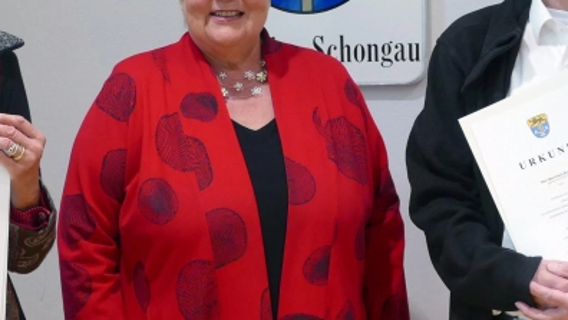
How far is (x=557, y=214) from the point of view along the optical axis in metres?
1.71

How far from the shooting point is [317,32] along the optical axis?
252 centimetres

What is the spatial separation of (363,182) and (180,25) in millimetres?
853

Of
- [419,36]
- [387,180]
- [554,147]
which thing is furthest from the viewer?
[419,36]

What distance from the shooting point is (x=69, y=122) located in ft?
8.76

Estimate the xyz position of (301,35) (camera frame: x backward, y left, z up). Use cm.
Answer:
(-253, -5, 32)

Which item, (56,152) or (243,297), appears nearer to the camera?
(243,297)

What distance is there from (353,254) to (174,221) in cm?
36

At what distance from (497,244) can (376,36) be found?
0.84m

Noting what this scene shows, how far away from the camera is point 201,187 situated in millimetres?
1862

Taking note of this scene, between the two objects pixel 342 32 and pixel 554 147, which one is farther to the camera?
pixel 342 32

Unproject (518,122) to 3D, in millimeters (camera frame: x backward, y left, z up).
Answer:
(-1712, -399, 65)

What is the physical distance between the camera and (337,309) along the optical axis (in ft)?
6.29

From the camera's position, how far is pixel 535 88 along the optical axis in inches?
67.5

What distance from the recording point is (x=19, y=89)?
1.74 metres

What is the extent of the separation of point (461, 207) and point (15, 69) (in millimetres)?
850

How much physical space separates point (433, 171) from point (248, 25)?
1.51ft

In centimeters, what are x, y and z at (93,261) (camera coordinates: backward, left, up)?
(-188, 36, -19)

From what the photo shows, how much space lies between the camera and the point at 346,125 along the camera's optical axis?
2011mm

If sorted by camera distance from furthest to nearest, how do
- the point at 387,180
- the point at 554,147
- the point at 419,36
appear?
the point at 419,36 → the point at 387,180 → the point at 554,147

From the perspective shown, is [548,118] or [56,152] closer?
[548,118]

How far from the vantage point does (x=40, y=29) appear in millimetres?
2647

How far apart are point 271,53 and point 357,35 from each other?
1.71 ft
